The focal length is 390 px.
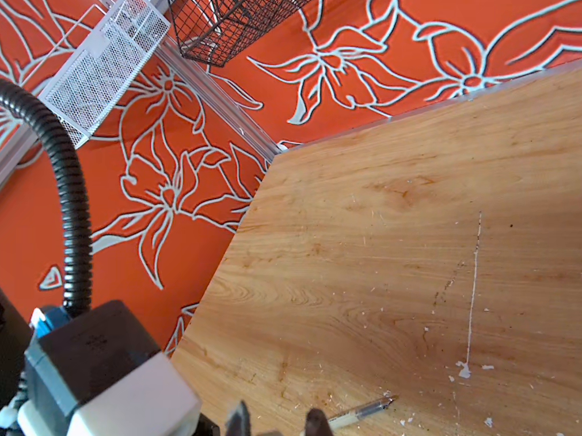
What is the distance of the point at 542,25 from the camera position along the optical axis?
482 mm

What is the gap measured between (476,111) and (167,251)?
62.1cm

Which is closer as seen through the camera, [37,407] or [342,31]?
[37,407]

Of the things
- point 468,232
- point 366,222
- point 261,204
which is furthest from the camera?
point 261,204

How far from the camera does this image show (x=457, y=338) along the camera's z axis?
15.37 inches

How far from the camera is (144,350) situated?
117 mm

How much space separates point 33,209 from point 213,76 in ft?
1.457

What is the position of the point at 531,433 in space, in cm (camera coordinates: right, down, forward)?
(18.6, 15.6, 31.0)

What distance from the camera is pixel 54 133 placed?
0.130 meters

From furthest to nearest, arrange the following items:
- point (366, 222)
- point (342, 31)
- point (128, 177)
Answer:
point (128, 177)
point (342, 31)
point (366, 222)

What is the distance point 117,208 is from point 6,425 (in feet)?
2.218

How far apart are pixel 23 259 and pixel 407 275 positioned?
626 mm

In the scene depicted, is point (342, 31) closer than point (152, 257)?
Yes

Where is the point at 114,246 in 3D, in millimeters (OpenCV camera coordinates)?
(-346, 51, 747)

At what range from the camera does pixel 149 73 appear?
0.806 metres

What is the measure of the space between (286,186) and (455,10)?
430 mm

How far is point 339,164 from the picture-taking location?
72.1 centimetres

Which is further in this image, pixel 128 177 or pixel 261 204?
pixel 261 204

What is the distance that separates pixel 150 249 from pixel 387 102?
1.760ft

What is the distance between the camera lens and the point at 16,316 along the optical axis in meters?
0.172

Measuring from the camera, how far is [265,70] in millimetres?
768

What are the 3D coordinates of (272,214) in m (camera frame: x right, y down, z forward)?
(-0.040, -0.009, 0.795)

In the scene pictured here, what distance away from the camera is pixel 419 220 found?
0.510 meters
